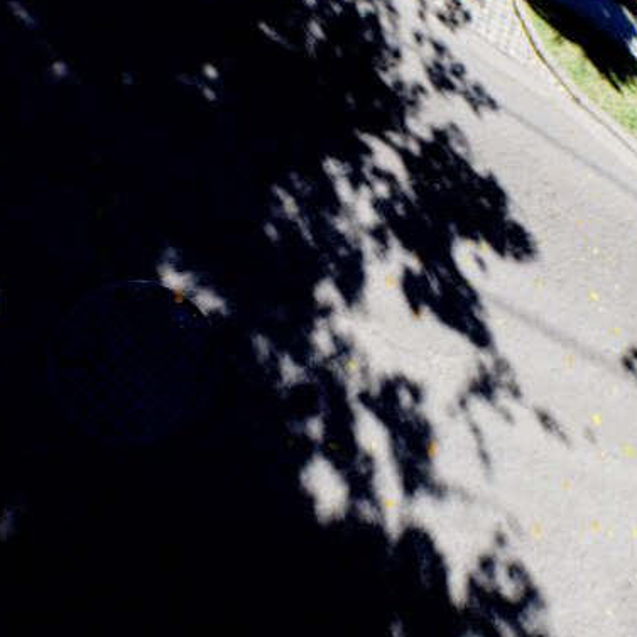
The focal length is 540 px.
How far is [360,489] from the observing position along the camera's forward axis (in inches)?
175

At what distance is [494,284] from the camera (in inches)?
221

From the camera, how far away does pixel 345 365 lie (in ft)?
15.4

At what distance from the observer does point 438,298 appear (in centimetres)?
527

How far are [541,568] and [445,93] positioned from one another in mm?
4995

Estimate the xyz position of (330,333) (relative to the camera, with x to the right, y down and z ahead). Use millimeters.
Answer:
(107, 106, 4706)

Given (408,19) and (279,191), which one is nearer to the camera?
(279,191)

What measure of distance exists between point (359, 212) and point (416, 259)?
0.74 m

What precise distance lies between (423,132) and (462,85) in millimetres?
1122

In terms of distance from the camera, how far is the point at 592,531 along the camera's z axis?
5.22 metres

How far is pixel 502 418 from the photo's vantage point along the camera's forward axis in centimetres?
517

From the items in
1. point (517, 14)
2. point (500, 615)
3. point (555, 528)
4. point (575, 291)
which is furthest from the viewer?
point (517, 14)

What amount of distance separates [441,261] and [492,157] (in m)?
1.73

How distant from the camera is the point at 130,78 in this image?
4.61m

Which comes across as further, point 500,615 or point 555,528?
point 555,528

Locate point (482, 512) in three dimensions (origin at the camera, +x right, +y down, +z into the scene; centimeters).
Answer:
(140, 161, 482)

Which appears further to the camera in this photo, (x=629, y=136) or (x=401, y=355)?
(x=629, y=136)

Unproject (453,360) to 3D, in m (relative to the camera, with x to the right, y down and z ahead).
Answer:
(1.27, 0.37, 5.13)

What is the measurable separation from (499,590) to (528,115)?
5364mm

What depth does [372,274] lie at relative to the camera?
5.04m

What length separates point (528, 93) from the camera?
6832 millimetres

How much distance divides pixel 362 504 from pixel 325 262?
2007mm

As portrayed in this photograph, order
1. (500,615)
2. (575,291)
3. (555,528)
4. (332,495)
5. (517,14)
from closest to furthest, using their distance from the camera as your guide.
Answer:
(332,495)
(500,615)
(555,528)
(575,291)
(517,14)
